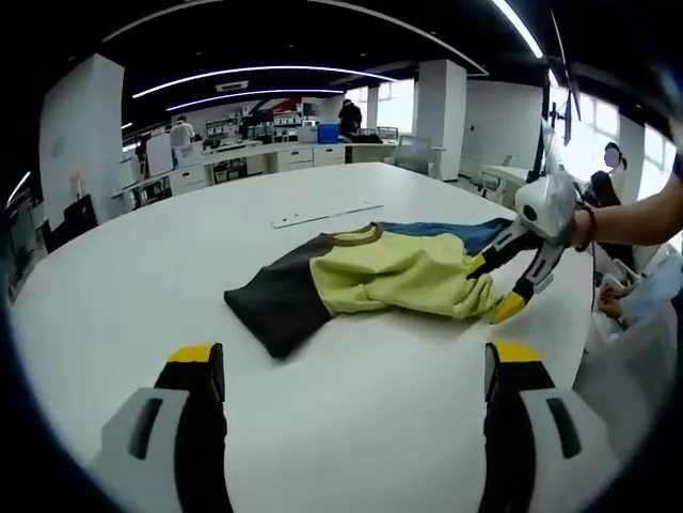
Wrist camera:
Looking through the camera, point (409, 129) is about 473 centimeters away.
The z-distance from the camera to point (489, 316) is 25 centimeters.
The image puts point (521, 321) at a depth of 24 centimeters.
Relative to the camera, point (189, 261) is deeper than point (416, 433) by 21 centimeters.
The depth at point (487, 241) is 43 centimeters.
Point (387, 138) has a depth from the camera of 399 centimeters.
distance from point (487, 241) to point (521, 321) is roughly 23 centimeters
